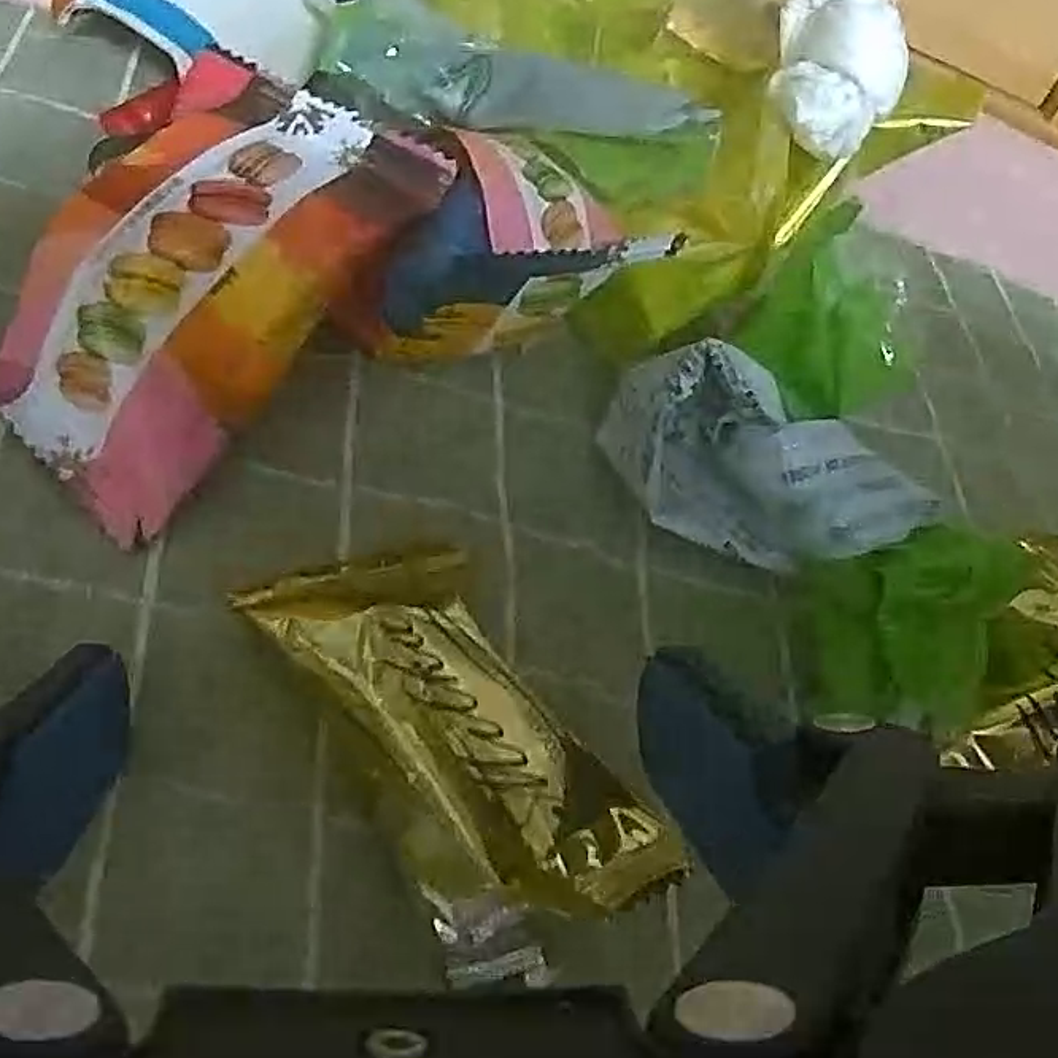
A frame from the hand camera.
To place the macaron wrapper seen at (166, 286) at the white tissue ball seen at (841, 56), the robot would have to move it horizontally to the right in the image.
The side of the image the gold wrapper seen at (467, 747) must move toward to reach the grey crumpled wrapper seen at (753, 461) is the right.
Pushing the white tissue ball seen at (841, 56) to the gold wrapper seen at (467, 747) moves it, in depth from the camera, closer
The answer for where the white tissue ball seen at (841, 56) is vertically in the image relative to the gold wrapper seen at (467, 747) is up.
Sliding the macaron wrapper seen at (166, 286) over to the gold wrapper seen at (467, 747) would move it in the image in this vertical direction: down.
